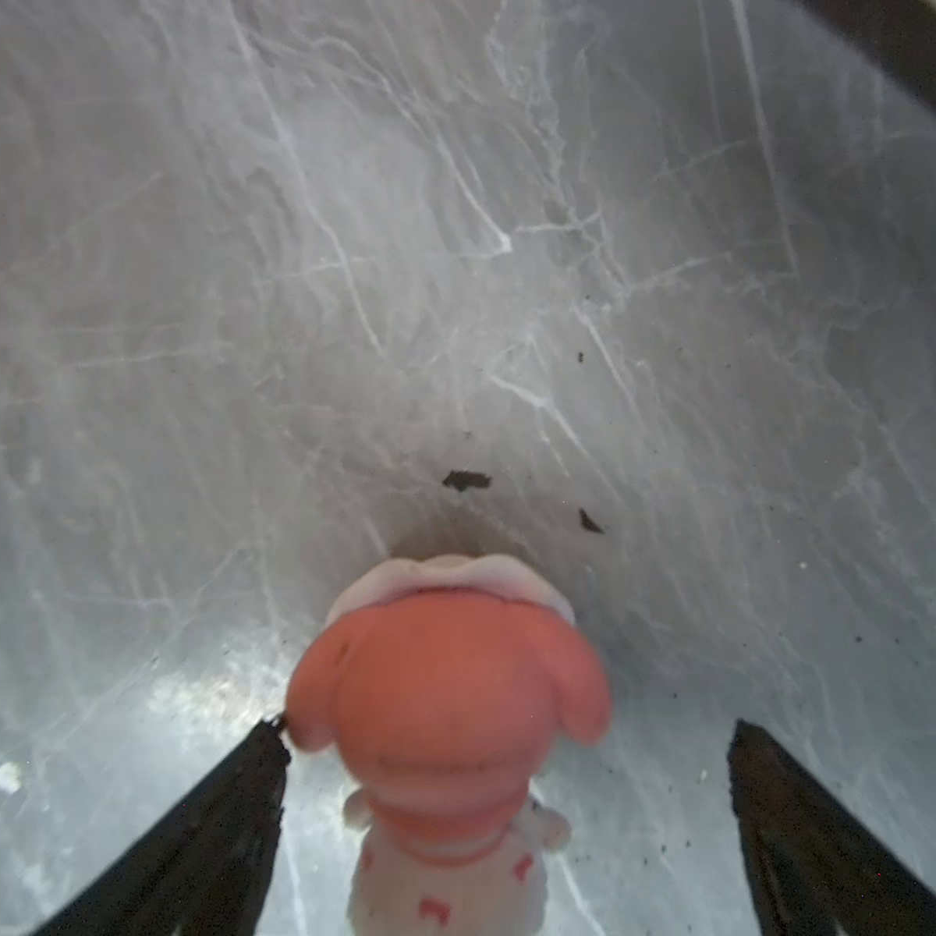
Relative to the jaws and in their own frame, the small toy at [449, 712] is 0.8 cm to the left, 1.3 cm up and 0.2 cm back.
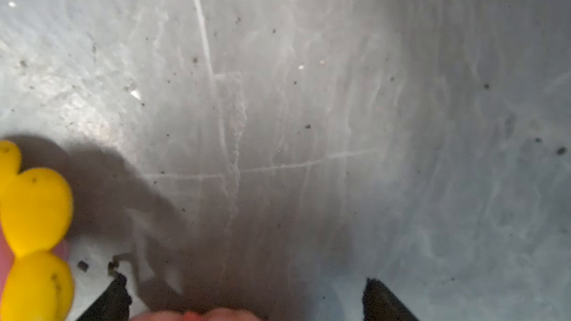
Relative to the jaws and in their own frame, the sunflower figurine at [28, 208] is 5.2 cm to the left, 3.7 cm up and 0.4 cm back.
